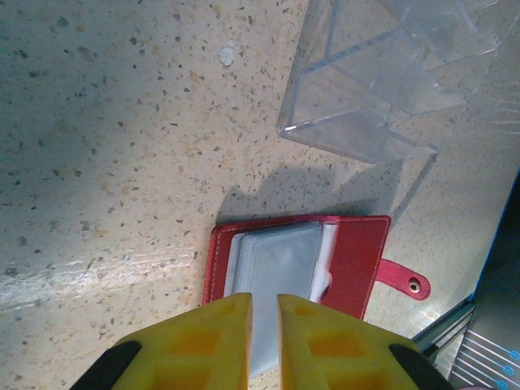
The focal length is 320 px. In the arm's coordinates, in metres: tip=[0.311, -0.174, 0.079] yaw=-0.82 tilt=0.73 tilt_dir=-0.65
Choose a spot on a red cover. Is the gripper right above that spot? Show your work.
Red cover: at (358, 266)
Spot straight below the gripper: (163, 230)
Gap right in the picture ≈ 0.143 m
Gap up in the picture ≈ -0.072 m
Picture right, in the arm's axes = (cos(yaw), sin(yaw)) = (cos(-0.82), sin(-0.82)) = (0.682, -0.731)
Picture up, in the arm's axes = (-sin(yaw), cos(yaw)) = (0.731, 0.682)
Move = gap right × picture right + gap up × picture up = 0.143 × (0.682, -0.731) + (-0.072) × (0.731, 0.682) = (0.045, -0.154) m
Goal = tip + move = (0.311, -0.174) + (0.045, -0.154) = (0.356, -0.328) m
Distance to move = √(0.045² + (-0.154)²) = 0.160 m
Lined up (within 0.02 m)? 0.160 ≥ 0.02, so no
